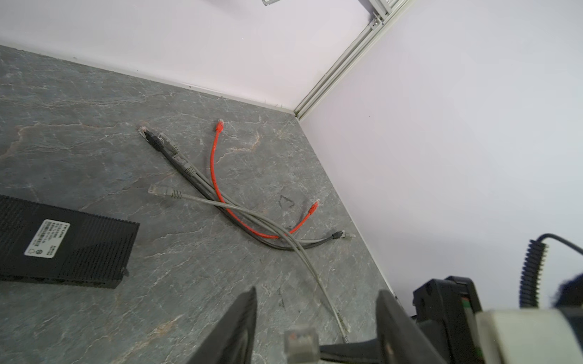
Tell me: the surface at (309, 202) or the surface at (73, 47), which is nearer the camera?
surface at (73, 47)
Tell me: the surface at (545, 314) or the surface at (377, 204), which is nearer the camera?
surface at (545, 314)
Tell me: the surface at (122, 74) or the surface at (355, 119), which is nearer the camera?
surface at (122, 74)
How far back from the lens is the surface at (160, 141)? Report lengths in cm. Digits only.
41.8
